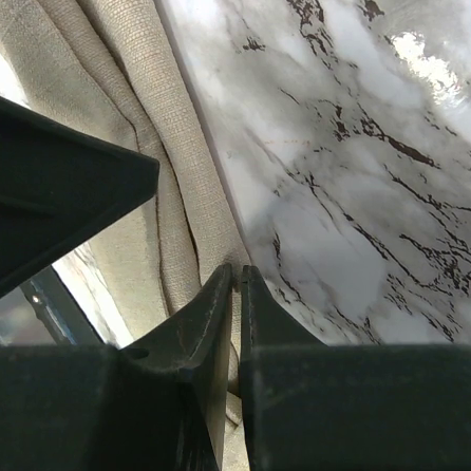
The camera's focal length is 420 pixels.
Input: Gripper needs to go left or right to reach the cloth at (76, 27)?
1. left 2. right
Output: 1
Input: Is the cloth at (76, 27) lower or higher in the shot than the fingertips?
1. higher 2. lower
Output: 1
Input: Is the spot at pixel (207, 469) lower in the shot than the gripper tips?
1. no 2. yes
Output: 2
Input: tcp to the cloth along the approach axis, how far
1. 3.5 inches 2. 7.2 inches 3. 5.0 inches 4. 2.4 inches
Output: 4
